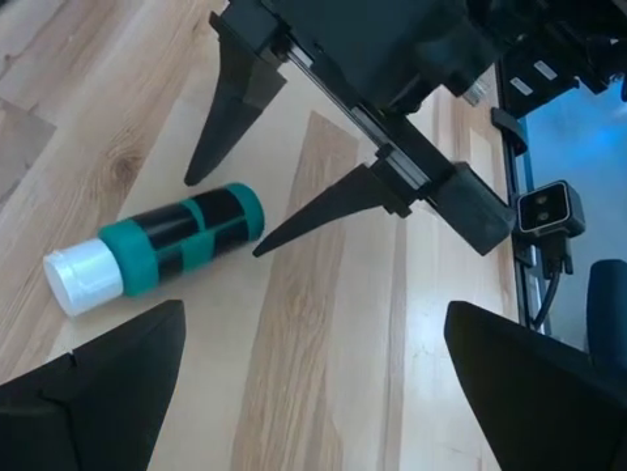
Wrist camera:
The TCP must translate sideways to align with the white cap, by 91 mm to the left.
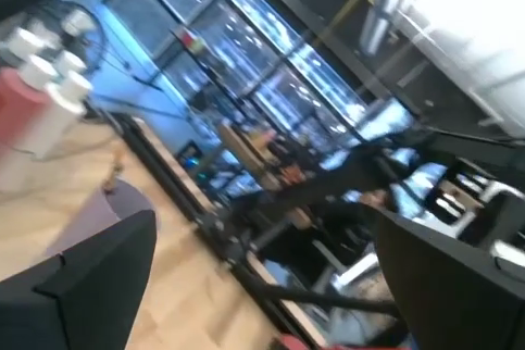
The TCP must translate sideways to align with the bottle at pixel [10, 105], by 227 mm to the left.
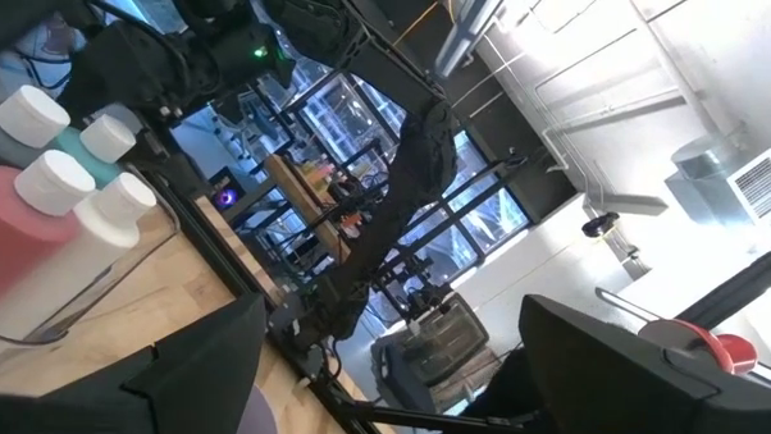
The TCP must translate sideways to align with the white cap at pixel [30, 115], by 191 mm to the left.
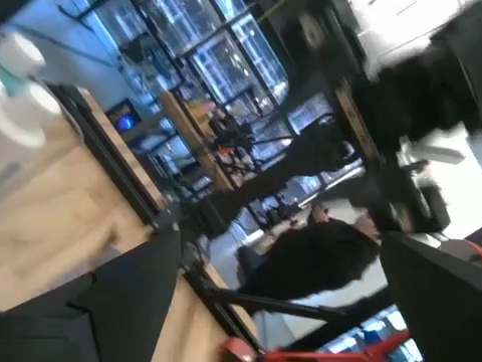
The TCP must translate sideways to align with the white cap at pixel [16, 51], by 201 mm to the left.
